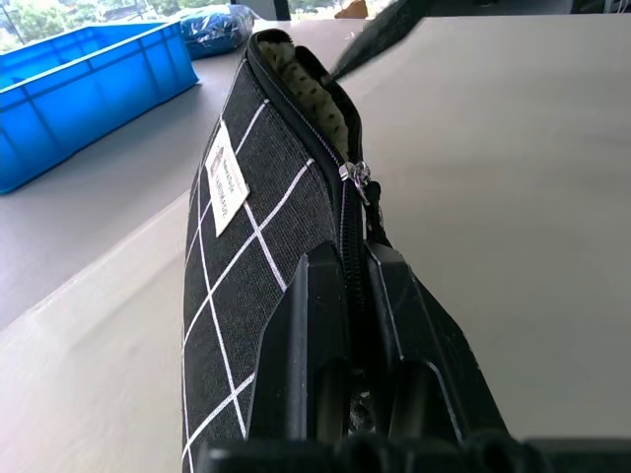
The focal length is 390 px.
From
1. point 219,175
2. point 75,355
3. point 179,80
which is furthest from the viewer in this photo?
point 179,80

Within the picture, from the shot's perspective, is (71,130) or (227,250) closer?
(227,250)

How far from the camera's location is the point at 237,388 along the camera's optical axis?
4.76 inches

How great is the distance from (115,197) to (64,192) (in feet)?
0.214

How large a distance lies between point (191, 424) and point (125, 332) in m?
0.092

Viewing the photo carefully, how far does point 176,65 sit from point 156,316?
1.278 feet

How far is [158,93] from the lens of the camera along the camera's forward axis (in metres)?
0.477

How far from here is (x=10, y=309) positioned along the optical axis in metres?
0.236

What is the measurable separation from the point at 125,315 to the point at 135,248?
0.204ft

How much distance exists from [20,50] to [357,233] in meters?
0.646

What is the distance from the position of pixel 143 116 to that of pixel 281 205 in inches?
16.48

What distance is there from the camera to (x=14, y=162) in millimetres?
365

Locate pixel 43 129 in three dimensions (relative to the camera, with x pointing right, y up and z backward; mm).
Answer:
(-274, 111, -381)

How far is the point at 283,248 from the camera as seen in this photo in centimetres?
11.8

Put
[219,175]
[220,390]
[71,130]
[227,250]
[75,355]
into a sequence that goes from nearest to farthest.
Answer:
[220,390], [227,250], [219,175], [75,355], [71,130]

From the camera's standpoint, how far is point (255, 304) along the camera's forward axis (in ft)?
0.412

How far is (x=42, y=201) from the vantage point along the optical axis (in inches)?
13.52

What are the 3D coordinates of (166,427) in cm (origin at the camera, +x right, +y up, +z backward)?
(-6.6, -8.3, -16.8)

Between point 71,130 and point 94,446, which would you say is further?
point 71,130

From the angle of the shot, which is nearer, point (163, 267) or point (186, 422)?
point (186, 422)

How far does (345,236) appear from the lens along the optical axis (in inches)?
3.53

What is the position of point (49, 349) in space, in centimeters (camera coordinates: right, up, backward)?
(-14.6, -6.0, -20.8)

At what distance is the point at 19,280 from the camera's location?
0.257 m
